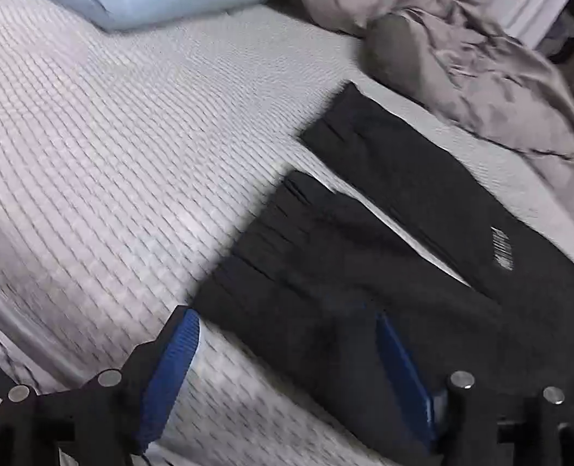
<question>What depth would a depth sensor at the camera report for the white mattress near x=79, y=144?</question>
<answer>20.1 centimetres</answer>
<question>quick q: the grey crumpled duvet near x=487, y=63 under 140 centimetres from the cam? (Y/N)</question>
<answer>Y</answer>
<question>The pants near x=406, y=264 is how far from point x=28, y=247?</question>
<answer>25.8 centimetres</answer>
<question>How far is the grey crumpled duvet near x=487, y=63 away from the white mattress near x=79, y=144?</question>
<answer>81.7 centimetres</answer>
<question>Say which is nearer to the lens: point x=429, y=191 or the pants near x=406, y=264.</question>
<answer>The pants near x=406, y=264</answer>
